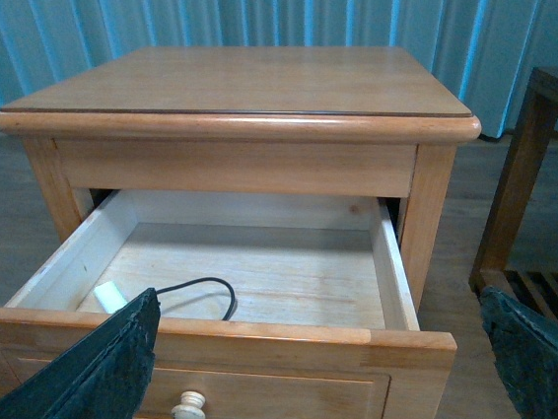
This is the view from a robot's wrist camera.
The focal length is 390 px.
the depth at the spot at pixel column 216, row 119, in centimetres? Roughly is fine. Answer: 37 cm or so.
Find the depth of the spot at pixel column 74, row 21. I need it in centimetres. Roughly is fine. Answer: 150 cm or so.
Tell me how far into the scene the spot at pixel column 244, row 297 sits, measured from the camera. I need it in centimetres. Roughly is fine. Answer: I'd say 44 cm.
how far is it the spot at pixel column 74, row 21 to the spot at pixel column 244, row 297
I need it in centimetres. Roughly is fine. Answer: ~154 cm
